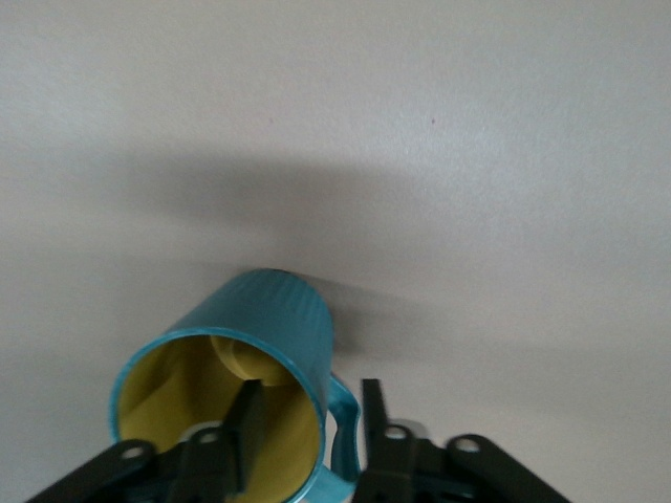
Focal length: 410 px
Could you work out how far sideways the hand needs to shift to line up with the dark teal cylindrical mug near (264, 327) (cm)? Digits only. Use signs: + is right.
-1.6
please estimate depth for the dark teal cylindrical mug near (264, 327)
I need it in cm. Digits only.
15.0
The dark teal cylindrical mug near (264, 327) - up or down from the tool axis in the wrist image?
up
